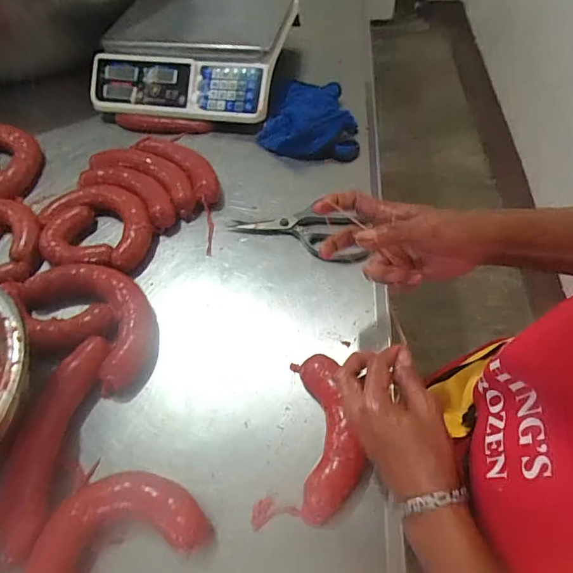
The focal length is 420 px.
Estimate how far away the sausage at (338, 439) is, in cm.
42.7
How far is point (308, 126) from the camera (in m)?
0.694
